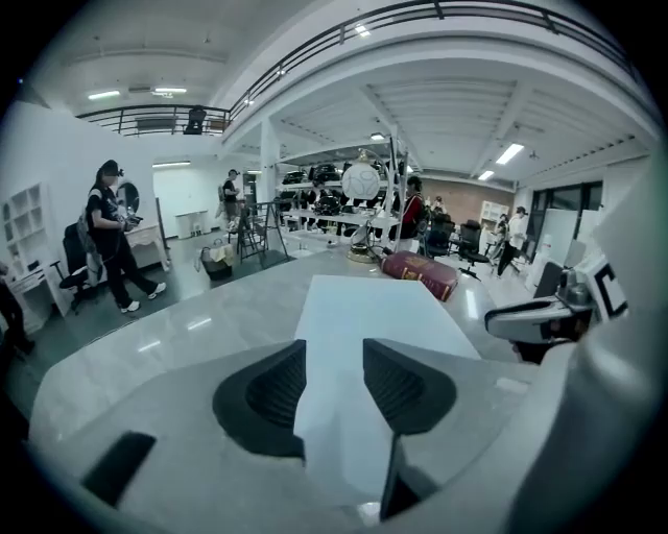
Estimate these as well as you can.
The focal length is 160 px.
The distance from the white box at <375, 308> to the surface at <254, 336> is twenty-two centimetres.
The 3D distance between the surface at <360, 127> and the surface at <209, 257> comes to three hundred seventy-five centimetres.
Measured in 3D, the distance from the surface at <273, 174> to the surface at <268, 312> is two hundred sixty-nine centimetres.
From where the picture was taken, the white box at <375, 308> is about twenty-five centimetres away.
